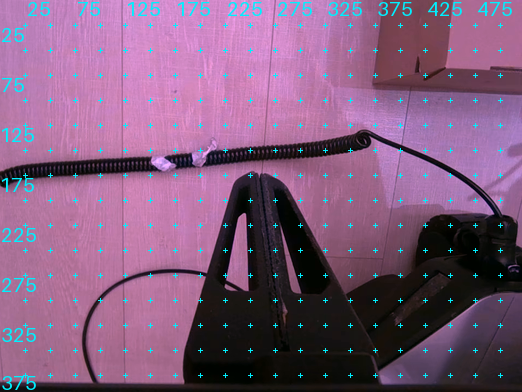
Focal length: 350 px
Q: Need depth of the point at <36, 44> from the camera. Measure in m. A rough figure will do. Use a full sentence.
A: The point at <36, 44> appears at a camera distance of 0.46m.
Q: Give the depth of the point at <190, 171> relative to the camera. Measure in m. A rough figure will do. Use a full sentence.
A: The camera sees the point at <190, 171> at a depth of 0.52m.
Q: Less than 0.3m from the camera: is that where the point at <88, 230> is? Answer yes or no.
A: No
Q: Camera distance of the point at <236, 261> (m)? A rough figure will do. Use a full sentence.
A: Seen from the camera, the point at <236, 261> lies at a depth of 0.56m.
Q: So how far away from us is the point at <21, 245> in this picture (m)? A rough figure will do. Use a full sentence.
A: The photo places the point at <21, 245> at a depth of 0.52m.
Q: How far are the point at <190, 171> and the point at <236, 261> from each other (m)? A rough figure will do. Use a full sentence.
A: The distance from the point at <190, 171> to the point at <236, 261> is 0.16m.
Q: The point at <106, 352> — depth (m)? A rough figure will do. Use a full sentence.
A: The point at <106, 352> appears at a camera distance of 0.58m.
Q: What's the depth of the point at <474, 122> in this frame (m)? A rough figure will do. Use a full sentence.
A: From where the picture was taken, the point at <474, 122> is about 0.54m away.
